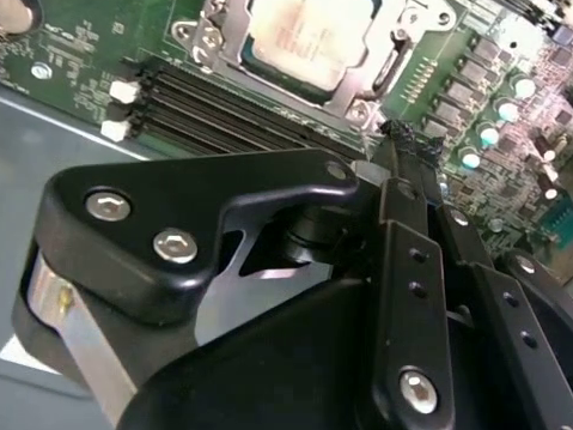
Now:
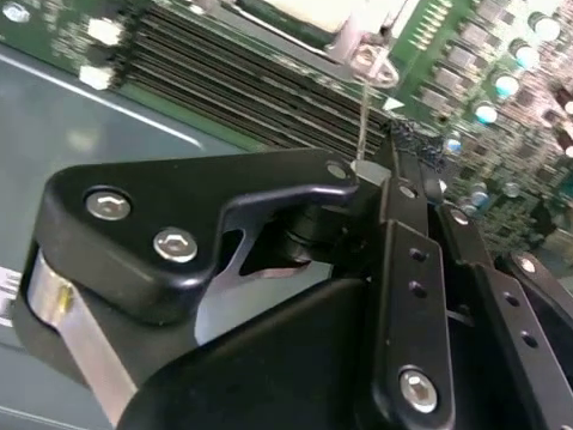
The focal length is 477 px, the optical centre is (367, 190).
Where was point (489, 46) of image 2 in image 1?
[473, 100]
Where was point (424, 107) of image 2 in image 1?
hidden
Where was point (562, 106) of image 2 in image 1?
[541, 153]
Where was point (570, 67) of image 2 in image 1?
[546, 118]
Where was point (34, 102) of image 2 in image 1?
[58, 153]
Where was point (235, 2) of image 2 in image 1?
[240, 64]
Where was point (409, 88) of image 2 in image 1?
hidden
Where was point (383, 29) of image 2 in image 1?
[375, 86]
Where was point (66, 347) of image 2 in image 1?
on the gripper
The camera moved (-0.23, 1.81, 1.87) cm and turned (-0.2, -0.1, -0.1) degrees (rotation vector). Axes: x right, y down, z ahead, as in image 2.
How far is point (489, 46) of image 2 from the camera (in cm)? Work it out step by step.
Same point in image 1: (473, 100)
Lens distortion: small
Corrected for the turn = (473, 100) rotated by (0.2, 0.1, 0.1) degrees = (474, 98)
Parallax in y = 98 - 46 = 52 px
Pixels from centre = 98 - 190 = -92 px
Depth = (focal length * move down - pixels from centre * move ahead) / parallax = (477 * 1.81 - (-92) * 1.87) / 52 = (863.37 - (-172.04)) / 52 = 1035.41 / 52 = 19.9 cm
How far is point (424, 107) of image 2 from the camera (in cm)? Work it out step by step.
Same point in image 1: hidden, so can't triangulate
Depth ≈ 21.0 cm
